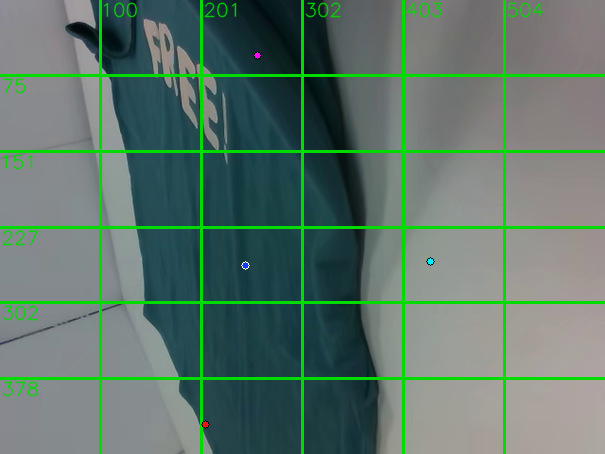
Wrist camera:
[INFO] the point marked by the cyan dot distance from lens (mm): 211
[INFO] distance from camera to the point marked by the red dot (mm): 687
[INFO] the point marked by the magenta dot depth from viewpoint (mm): 239
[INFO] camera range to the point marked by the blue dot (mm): 402
